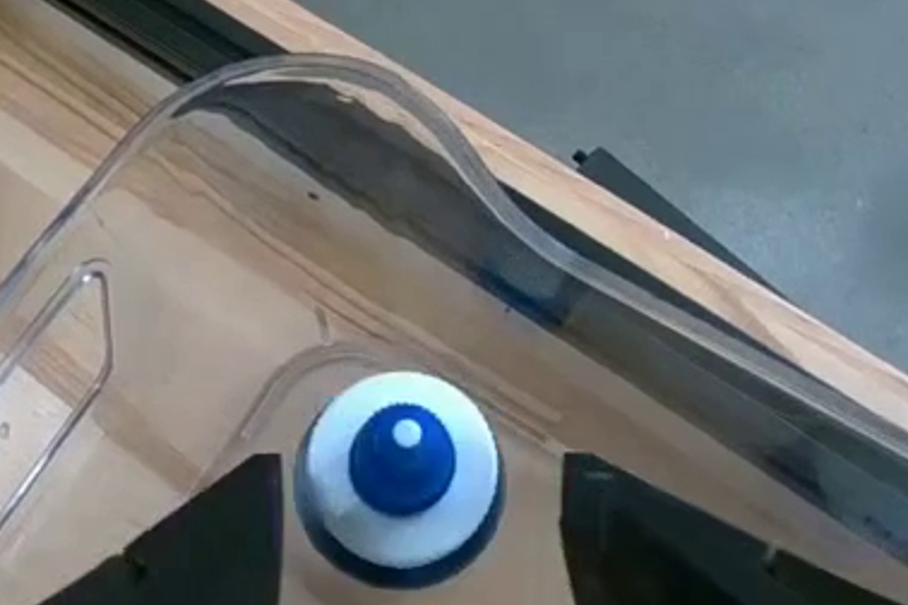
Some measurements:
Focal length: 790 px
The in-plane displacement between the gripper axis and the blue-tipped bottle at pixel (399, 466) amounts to 0.5 centimeters to the left and 0.7 centimeters up.
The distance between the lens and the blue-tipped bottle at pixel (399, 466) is 10.1 centimeters.
